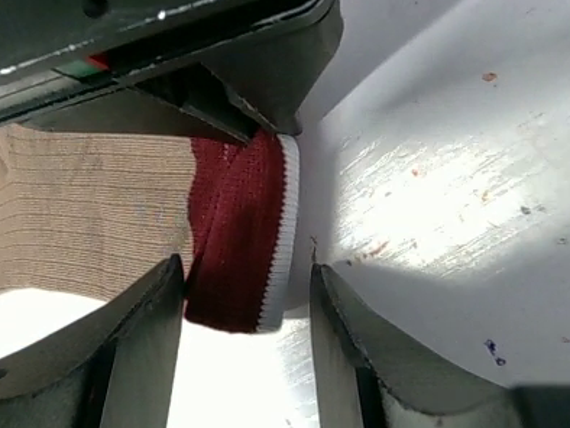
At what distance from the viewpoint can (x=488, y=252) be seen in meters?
0.13

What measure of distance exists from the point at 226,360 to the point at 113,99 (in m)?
0.11

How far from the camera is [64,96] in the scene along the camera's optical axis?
0.260 ft

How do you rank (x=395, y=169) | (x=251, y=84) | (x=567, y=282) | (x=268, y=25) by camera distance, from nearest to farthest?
(x=268, y=25), (x=251, y=84), (x=567, y=282), (x=395, y=169)

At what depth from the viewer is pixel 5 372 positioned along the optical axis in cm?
7.5

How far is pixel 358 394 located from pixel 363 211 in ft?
0.27

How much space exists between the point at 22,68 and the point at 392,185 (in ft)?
0.32

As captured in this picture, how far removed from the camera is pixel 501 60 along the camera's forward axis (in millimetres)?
130

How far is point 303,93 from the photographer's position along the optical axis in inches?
4.28

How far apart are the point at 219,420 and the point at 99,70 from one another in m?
0.13

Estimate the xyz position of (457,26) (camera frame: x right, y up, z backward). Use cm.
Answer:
(4.1, 4.5, -13.5)

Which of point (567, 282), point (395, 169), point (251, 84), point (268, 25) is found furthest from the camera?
point (395, 169)

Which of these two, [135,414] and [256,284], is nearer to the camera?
[135,414]

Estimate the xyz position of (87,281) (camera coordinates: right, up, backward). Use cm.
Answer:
(-7.1, -2.4, -20.2)

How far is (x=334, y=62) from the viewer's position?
0.15 meters

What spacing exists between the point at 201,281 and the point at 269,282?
0.02 meters

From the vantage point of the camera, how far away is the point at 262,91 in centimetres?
10.3

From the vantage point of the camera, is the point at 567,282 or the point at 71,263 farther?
the point at 71,263

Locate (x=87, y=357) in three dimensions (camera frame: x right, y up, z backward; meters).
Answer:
(-0.029, -0.021, -0.082)

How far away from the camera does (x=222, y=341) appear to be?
176 millimetres

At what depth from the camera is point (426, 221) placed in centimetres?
14.0

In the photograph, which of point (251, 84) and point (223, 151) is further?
point (223, 151)

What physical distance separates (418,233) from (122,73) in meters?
0.09
